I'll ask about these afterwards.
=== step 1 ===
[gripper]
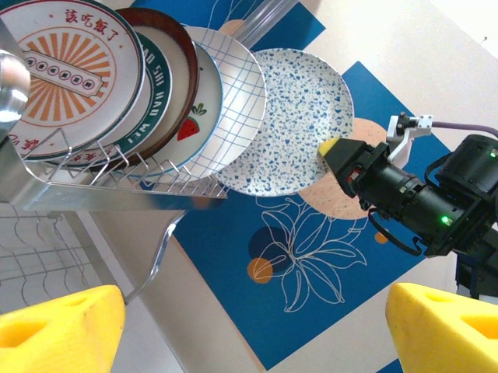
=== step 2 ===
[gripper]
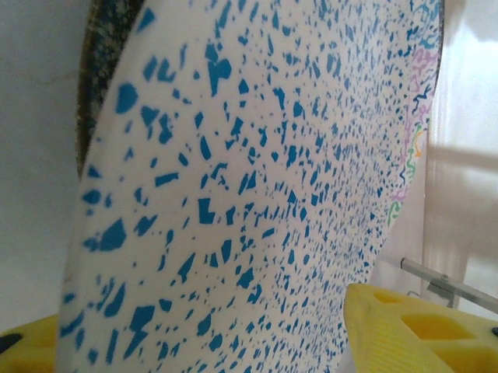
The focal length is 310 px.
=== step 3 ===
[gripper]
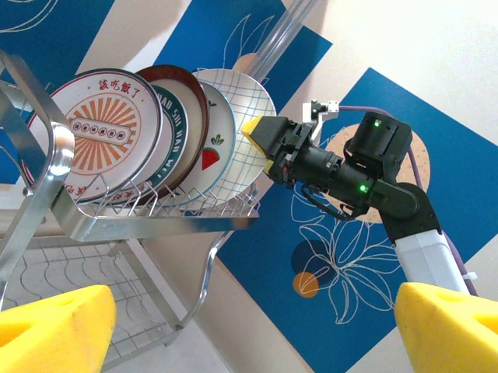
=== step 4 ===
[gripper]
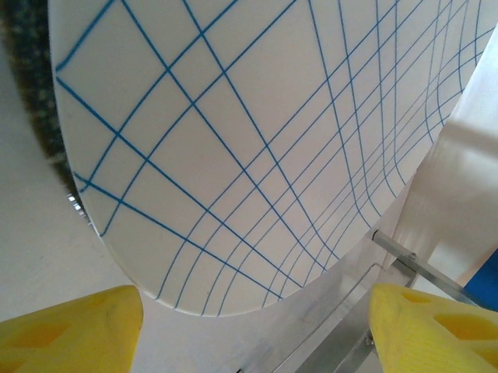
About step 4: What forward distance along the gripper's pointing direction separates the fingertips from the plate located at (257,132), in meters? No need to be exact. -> 0.05
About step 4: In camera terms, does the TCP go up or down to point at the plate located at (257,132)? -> up
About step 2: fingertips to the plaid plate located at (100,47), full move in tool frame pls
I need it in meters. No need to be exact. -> left 0.04; up 0.07; forward 0.02
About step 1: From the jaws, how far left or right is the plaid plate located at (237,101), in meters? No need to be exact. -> left 0.02
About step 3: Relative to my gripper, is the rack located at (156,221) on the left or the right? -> left
